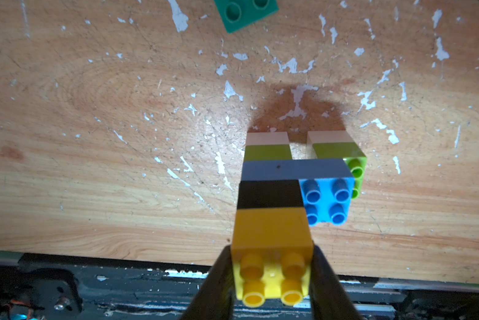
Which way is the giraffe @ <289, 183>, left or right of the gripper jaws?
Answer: Right, no doubt.
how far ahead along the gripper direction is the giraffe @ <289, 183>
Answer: Around 2.5 cm to go.
